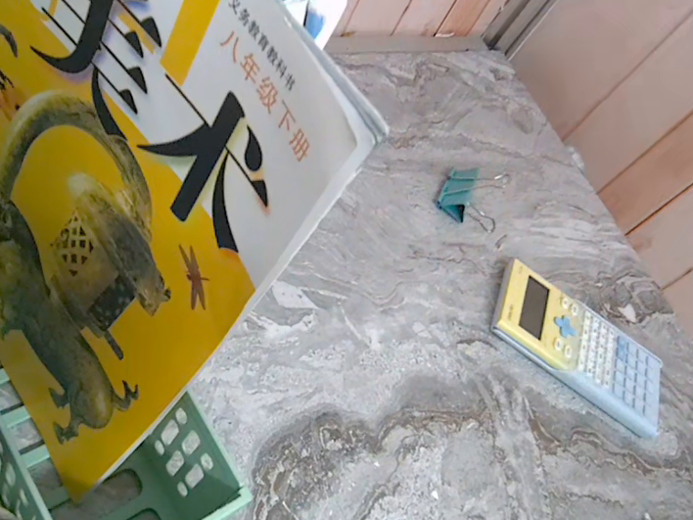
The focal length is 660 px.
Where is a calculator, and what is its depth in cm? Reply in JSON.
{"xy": [566, 338], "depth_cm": 54.4}
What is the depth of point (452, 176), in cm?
59.1
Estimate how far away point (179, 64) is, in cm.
20.6
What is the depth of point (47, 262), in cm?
30.4
